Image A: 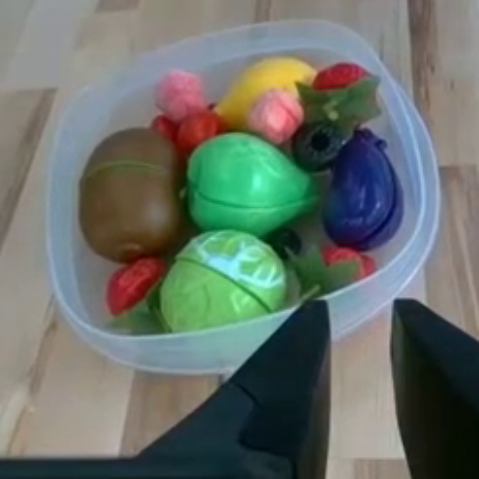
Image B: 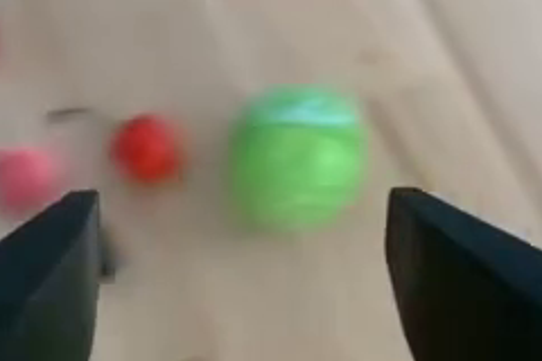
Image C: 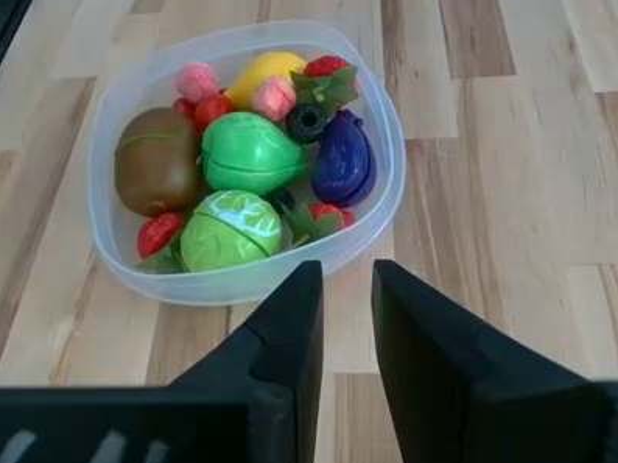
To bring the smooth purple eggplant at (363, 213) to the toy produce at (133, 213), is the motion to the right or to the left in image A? Left
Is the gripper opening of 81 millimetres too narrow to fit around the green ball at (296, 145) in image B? No
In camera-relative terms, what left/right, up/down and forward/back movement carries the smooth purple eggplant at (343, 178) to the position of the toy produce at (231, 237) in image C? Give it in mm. 57 millimetres to the left; 30 millimetres down; 23 millimetres back
